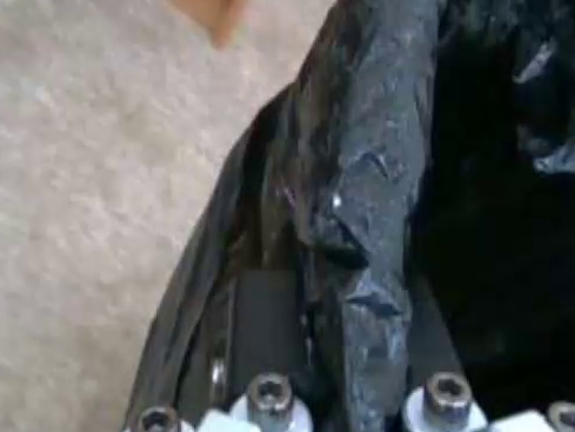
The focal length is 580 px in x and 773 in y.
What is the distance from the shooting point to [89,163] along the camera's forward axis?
1.621 ft

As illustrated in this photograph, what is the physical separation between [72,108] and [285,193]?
0.435 meters

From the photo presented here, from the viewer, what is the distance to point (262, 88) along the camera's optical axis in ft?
2.270

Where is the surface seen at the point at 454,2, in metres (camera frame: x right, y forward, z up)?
(0.044, 0.156, 0.042)

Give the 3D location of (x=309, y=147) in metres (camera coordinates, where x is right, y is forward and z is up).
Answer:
(0.005, 0.124, 0.011)

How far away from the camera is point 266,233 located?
0.438 feet

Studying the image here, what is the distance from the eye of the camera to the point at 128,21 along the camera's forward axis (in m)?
0.612

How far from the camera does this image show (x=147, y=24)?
627 mm

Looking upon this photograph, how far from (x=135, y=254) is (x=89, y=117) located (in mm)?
114

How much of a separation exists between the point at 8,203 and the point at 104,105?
0.432 ft

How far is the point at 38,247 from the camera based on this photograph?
1.402ft

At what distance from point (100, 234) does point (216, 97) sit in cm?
21.5

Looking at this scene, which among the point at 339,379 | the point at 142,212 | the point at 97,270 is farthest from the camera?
the point at 142,212

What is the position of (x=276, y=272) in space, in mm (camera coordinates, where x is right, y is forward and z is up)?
(-2, 118, -9)

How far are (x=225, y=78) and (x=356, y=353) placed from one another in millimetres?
586

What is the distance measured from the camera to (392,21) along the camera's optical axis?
0.437ft

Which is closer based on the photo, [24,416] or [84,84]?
[24,416]

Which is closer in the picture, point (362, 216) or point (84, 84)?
point (362, 216)

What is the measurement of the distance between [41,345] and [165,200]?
163 mm

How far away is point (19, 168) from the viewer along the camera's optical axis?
1.480ft

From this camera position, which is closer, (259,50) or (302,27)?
(259,50)

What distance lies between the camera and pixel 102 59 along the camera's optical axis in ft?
1.846

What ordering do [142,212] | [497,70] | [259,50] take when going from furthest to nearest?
[259,50] → [142,212] → [497,70]
